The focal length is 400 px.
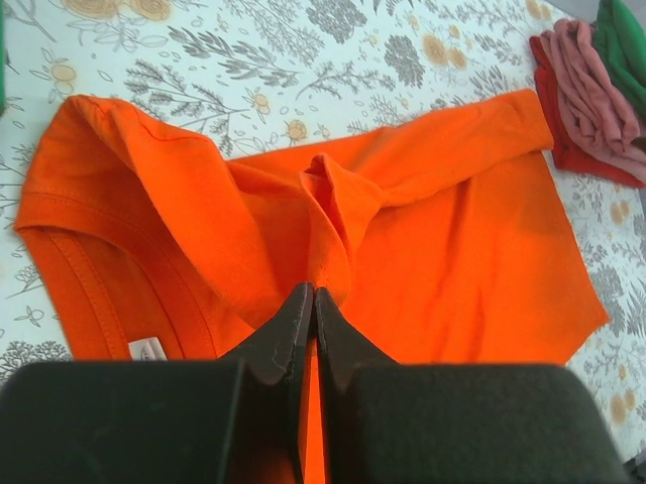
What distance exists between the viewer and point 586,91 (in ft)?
1.71

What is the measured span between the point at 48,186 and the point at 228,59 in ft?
0.56

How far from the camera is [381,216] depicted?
36.4 cm

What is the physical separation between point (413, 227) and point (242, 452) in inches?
14.41

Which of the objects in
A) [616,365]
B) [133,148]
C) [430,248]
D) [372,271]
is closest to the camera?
[133,148]

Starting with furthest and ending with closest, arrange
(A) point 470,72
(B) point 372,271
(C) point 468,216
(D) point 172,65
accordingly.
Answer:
1. (A) point 470,72
2. (C) point 468,216
3. (B) point 372,271
4. (D) point 172,65

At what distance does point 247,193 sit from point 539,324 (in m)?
0.39

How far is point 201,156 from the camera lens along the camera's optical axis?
0.24 m

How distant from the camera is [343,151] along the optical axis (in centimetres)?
35.0

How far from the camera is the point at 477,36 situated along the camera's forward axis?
20.26 inches

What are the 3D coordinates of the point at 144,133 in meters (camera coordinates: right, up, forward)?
(-0.099, 0.065, 0.228)

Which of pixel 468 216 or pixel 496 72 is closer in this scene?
pixel 468 216

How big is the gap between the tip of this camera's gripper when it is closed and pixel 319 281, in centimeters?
0.8

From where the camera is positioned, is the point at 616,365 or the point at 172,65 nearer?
the point at 172,65

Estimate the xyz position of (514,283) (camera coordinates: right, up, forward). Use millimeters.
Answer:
(229, -44, 453)

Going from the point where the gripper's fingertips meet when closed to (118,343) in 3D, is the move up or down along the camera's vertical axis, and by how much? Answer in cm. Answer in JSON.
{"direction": "down", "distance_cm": 4.0}

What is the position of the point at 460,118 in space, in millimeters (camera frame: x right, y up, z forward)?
(163, 142, 439)

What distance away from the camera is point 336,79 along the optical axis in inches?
14.65

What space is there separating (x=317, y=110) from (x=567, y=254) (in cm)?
40.1

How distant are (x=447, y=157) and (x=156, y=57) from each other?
29.2 centimetres

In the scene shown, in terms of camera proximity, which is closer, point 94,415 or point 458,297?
point 94,415

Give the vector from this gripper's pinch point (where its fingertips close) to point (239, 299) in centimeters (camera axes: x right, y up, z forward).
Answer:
(-3.7, -1.0, 5.2)

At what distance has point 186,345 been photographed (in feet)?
0.82

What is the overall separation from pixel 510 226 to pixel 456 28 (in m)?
0.26

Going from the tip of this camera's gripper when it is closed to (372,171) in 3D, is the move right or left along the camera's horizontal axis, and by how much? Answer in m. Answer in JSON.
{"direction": "right", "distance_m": 0.054}

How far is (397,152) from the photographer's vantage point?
38.0 cm

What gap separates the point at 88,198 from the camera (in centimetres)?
23.5
